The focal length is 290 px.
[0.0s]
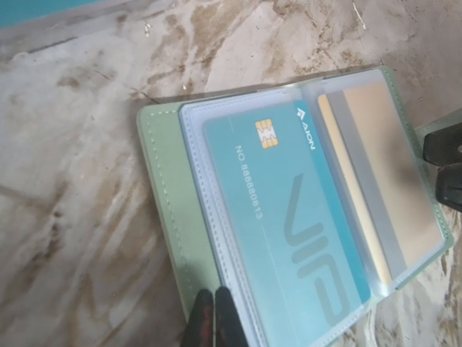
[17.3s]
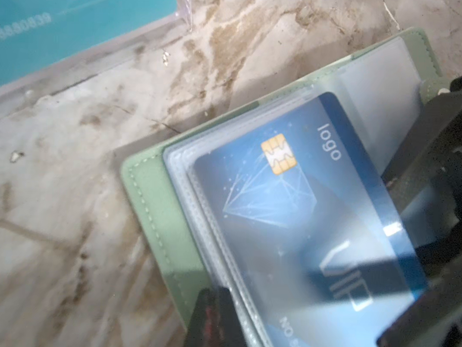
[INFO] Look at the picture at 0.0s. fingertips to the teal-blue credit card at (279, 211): 42 mm
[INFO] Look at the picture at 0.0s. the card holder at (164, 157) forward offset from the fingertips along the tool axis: 29 mm
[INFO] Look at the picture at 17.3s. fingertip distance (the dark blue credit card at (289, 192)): 44 mm
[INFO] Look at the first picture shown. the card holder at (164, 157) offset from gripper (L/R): left 16 mm
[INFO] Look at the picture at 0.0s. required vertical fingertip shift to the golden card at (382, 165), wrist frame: up 12 mm
